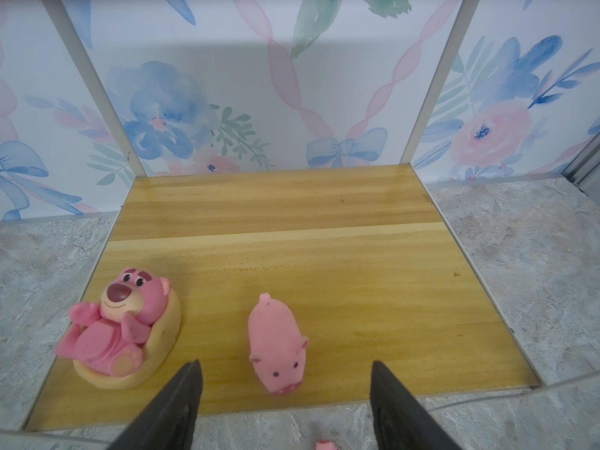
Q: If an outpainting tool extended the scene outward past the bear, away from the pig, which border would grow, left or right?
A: left
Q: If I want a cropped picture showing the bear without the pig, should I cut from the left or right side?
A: right
